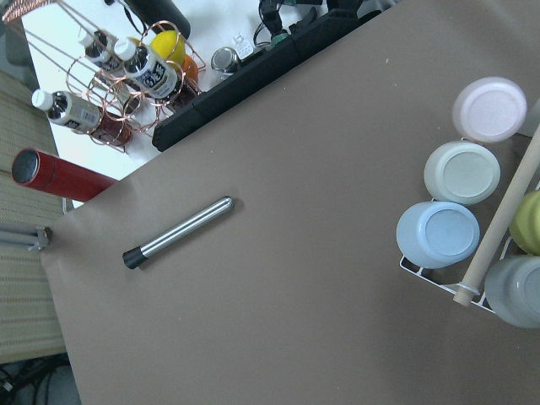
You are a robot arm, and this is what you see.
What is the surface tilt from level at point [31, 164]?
approximately 1 degree
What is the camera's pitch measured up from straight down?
approximately 22 degrees
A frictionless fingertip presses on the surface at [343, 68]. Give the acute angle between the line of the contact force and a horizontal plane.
approximately 90 degrees
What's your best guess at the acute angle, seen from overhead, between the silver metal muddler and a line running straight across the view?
approximately 27 degrees
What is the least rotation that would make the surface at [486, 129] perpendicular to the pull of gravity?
approximately 23 degrees
